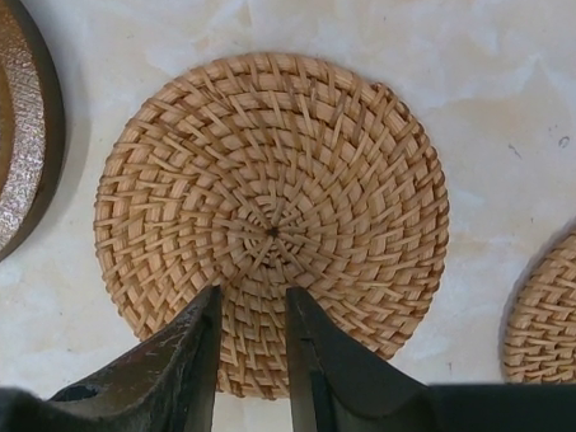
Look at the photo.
The woven coaster at pixel (271, 214) appears at a camera distance of 14.9 centimeters.
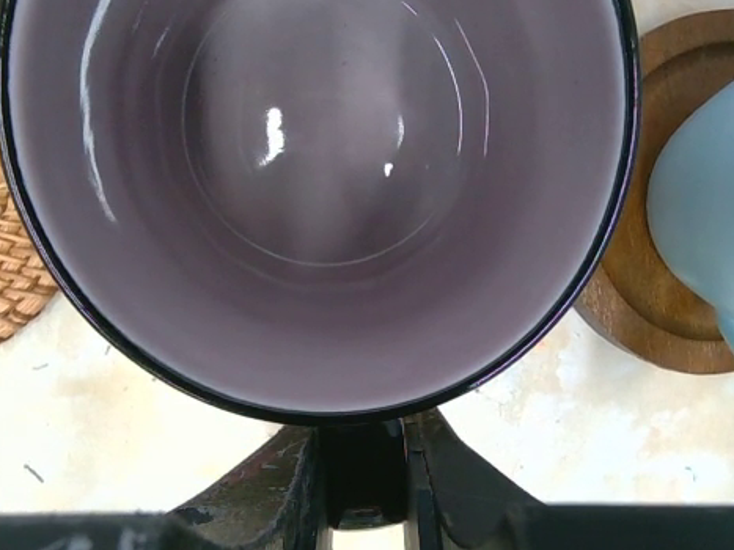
The purple cup at pixel (313, 156) appears at a camera distance of 12.4 centimeters.
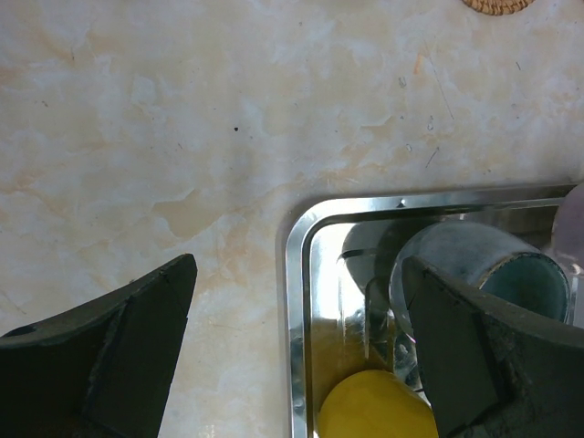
The orange-yellow cup at pixel (374, 405) appears at a camera distance of 23.8 centimeters.
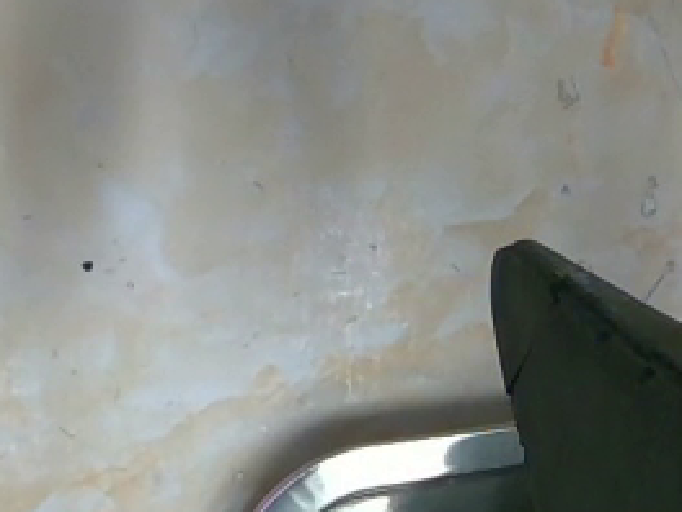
Point (497, 11) appears at a camera distance of 24.3 centimeters.
